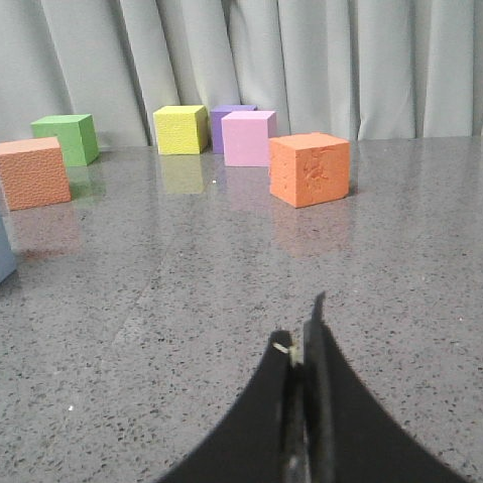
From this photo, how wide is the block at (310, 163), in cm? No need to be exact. 8cm
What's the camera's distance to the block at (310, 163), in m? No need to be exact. 0.48m
